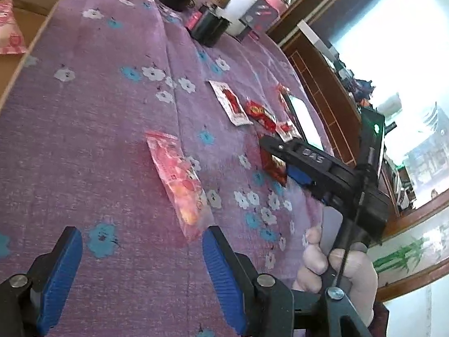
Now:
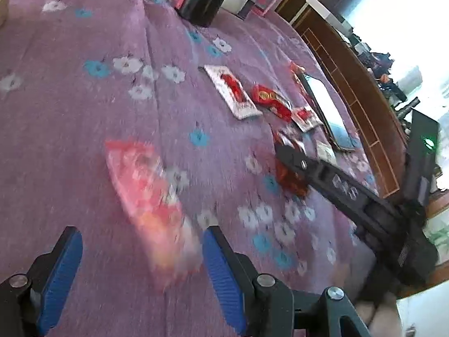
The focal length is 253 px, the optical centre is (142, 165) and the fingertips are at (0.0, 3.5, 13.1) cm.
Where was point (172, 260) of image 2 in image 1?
[195, 220]
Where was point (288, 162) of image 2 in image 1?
[269, 146]
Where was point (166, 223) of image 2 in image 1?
[192, 191]
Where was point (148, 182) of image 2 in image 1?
[177, 161]
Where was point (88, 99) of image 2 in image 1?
[127, 97]
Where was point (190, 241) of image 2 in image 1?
[206, 208]
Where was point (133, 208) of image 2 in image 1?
[168, 179]
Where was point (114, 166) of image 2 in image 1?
[152, 148]
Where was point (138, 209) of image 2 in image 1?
[171, 180]
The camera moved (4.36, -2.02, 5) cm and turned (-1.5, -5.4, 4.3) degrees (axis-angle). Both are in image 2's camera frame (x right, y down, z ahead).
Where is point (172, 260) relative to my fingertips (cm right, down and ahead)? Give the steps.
In image 1: (195, 220)
Lens distortion: small
With the camera's turn undone = (195, 220) rotated by (1.5, 5.4, -4.3) degrees = (224, 209)
Disparity in x = 224 - 172 = 52 px
Pixels from centre = 224 - 142 = 82 px
Depth = (focal length * move right - pixels from centre * move ahead) / disparity = (253 * 4.36 - 82 * 5) / 52 = (1103.08 - 410) / 52 = 693.08 / 52 = 13.3 cm
Right of the camera ~ 1.7 cm
Down from the camera ~ 5.2 cm
Offset = (right, down, depth) - fingertips = (1.7, 5.2, 13.3) - (0.0, 3.5, 13.1) = (1.7, 1.7, 0.2) cm
If I closed now, would that point be between the fingertips? maybe
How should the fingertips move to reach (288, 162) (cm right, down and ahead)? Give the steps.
In image 1: (269, 146)
Lens distortion: too large to triangulate
Estimated depth ~ 20.0 cm
Right of the camera ~ 13.1 cm
Down from the camera ~ -0.3 cm
Offset = (right, down, depth) - fingertips = (13.1, -0.3, 20.0) - (0.0, 3.5, 13.1) = (13.1, -3.8, 6.9) cm
If I closed now, would that point be between the fingertips? no
